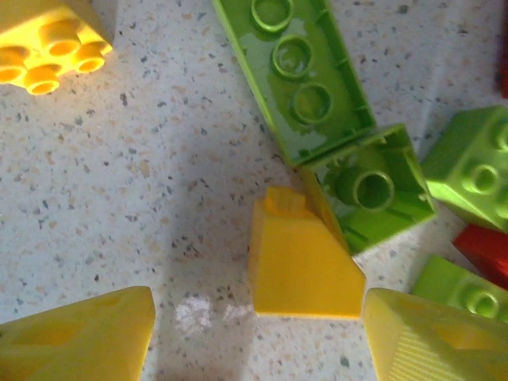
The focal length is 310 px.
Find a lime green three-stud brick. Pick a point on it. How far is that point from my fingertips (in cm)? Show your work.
Where the fingertips would meet: pixel (258, 303), depth ~ 9.3 cm
Lime green three-stud brick: pixel (466, 166), depth ~ 9.9 cm
Forward = object depth - fingertip depth = 9.9 - 9.3 = 0.6 cm
Right of the fingertips ~ 6.8 cm
Down from the fingertips ~ -4.2 cm
Straight-line distance = sqrt(forward**2 + right**2 + down**2) = sqrt(0.6**2 + 6.8**2 + (-4.2)**2) = 8.0 cm
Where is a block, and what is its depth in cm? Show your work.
Pixel: (304, 275)
Edges: (304, 316), (310, 212)
Apparent size = sqrt((310 - 304)**2 + (316 - 212)**2) = 104 px
Physical size ~ 3.0 cm
Depth = focal length * physical size / apparent size = 310 * 3.0 / 104 = 8.9 cm
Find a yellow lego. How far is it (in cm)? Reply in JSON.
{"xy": [50, 37], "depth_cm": 7.6}
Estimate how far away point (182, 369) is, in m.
0.119
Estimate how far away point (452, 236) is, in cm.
12.3
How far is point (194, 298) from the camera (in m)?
0.117
